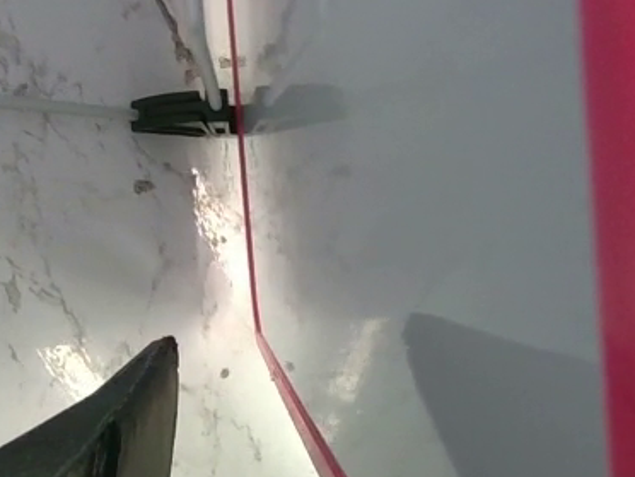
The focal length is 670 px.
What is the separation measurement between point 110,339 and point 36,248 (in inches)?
1.86

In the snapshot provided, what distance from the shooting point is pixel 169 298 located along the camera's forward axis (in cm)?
28.7

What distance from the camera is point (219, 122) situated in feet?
0.938

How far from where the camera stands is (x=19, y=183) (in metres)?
0.238

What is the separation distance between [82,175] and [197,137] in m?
0.063

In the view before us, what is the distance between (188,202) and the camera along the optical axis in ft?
0.980

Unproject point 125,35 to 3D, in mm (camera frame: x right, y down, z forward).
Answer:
(-81, -85, 279)

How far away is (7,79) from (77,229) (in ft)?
0.199

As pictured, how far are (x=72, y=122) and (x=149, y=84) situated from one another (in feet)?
0.140

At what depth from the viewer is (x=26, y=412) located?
233 millimetres

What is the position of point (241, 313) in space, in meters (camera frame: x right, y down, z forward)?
(-0.037, 0.036, 0.318)

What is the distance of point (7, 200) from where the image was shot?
9.22 inches

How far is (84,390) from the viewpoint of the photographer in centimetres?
25.2

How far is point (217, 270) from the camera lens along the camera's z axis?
309 millimetres

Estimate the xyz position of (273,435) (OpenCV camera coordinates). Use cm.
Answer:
(-0.6, 2.7, 8.9)

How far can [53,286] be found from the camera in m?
0.246

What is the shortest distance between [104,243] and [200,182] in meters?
0.058

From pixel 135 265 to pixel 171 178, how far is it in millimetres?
43
